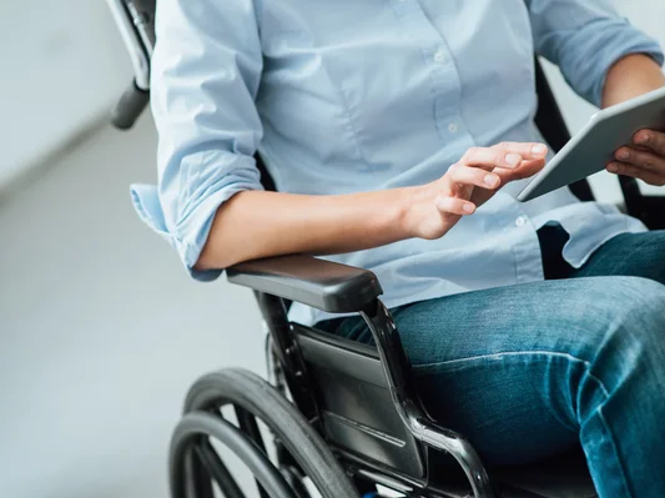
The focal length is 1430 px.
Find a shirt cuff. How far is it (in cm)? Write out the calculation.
Location: (190, 224)
Opposite edges: (140, 217), (261, 189)
Apparent span = √((261 - 140)² + (217 - 189)²) = 124 px
Actual span ≈ 12.7 cm
Depth = focal length × actual span / apparent span = 1430 × 12.7 / 124 = 146.5 cm
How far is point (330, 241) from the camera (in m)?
1.415
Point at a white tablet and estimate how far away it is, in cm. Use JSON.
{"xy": [618, 132], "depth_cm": 133.3}
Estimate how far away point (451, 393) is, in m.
1.395
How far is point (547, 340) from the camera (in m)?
1.292
